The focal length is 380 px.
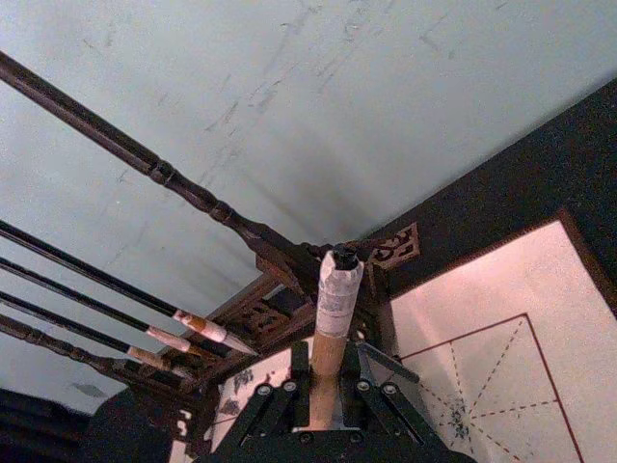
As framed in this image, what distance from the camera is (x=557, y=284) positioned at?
0.217m

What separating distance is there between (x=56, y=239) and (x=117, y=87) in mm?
239

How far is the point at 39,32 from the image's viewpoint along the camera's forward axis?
0.273 metres

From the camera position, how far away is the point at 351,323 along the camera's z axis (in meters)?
0.265

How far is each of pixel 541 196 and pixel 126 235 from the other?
40.5 centimetres

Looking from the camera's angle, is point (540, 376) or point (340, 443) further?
point (540, 376)

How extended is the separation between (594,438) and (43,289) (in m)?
0.611

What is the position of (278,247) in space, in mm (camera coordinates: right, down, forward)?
(-18, 10, 247)

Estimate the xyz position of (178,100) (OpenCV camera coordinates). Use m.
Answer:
(-0.103, -0.106, 0.306)

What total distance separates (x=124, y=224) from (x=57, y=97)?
0.249 metres

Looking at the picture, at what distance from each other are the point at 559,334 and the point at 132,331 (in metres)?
0.573

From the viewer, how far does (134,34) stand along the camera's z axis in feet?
0.886

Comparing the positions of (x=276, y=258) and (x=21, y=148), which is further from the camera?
(x=21, y=148)

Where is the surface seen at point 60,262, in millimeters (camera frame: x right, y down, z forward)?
(-165, 21, 253)

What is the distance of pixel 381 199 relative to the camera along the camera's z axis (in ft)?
1.196

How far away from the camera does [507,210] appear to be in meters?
0.274

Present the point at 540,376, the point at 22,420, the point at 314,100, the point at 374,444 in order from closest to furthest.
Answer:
1. the point at 374,444
2. the point at 540,376
3. the point at 314,100
4. the point at 22,420

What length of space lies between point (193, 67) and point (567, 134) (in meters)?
0.278

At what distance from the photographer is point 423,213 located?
1.126 ft

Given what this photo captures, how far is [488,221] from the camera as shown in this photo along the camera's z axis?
28.3cm

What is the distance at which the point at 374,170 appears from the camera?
341 millimetres

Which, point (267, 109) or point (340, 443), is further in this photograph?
point (267, 109)

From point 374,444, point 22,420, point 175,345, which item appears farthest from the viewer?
point 22,420
